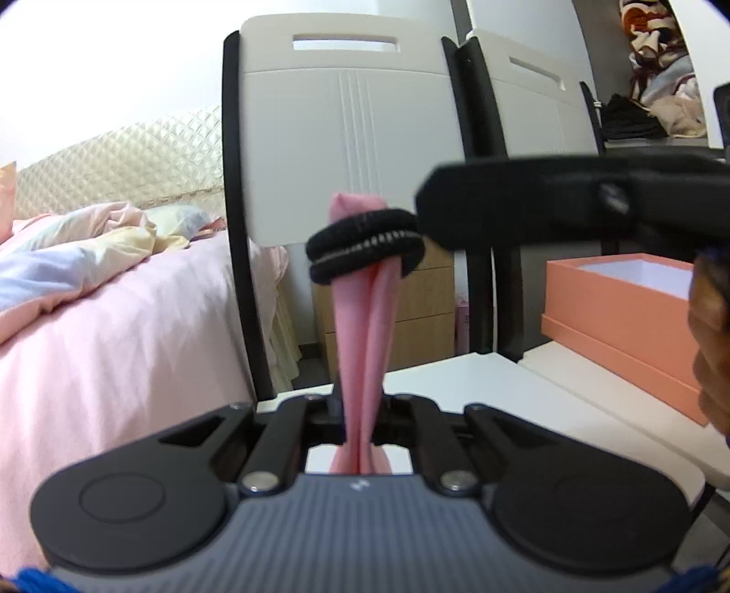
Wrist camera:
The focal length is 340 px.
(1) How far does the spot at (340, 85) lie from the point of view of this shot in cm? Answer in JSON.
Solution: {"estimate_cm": 36.2}
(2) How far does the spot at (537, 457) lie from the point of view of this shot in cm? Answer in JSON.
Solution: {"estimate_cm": 6.1}
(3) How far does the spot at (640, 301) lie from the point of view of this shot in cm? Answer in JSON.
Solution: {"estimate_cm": 29.2}
